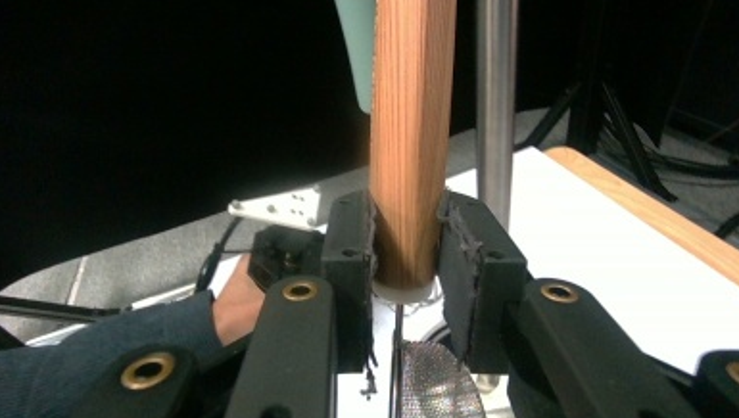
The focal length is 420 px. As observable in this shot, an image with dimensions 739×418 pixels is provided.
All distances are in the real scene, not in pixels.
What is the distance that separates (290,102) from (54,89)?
57.7 centimetres

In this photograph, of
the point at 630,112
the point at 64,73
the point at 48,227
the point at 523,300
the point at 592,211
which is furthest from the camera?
the point at 630,112

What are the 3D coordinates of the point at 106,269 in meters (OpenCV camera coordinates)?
(-0.975, 0.225, 1.525)

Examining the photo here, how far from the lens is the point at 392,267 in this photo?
0.339 feet

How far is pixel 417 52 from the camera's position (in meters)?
0.09

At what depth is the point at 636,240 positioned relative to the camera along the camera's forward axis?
460 mm

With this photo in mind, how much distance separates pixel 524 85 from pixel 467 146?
0.987 feet

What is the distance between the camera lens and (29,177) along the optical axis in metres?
1.09

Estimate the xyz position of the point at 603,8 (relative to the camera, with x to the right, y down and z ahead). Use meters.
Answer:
(0.693, -0.594, 1.235)

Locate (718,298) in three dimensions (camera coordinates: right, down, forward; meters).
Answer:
(0.327, 0.084, 0.393)

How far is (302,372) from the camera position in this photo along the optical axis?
0.05 m

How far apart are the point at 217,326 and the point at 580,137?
4.877 feet

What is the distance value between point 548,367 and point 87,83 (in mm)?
1231

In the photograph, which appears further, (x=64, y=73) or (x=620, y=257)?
(x=64, y=73)

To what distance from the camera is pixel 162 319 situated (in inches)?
15.52

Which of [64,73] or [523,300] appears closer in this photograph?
[523,300]

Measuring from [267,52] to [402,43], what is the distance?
3.706ft

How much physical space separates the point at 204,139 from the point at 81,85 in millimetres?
314

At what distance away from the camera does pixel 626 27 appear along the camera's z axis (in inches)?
51.58

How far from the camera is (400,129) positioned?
0.301 feet

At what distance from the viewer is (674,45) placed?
119.4 centimetres

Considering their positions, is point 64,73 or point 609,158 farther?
point 609,158

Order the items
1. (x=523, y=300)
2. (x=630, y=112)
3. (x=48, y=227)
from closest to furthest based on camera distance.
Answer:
(x=523, y=300)
(x=48, y=227)
(x=630, y=112)
